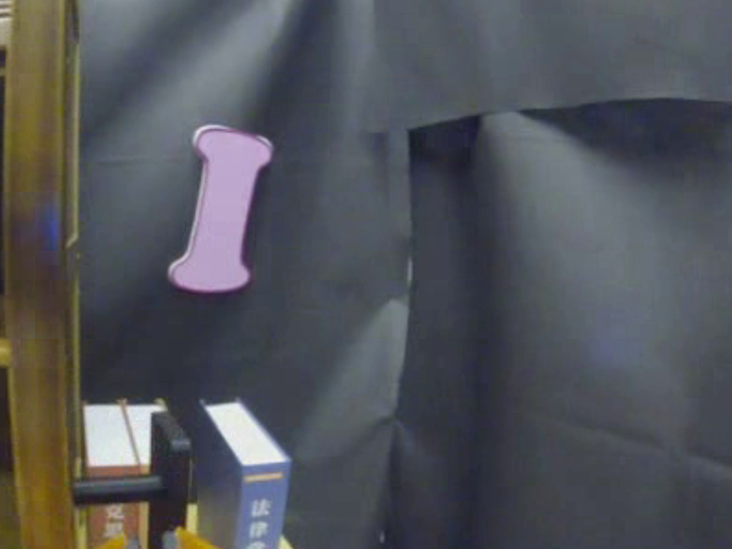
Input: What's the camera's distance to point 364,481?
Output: 1.220 meters
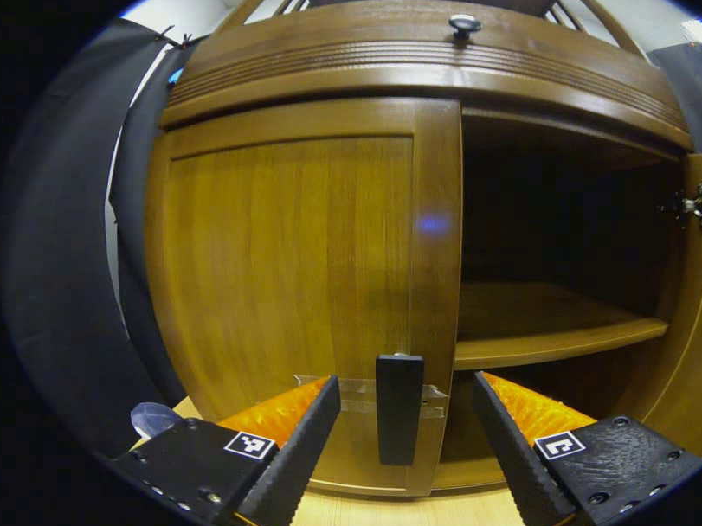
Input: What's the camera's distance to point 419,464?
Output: 0.227 meters
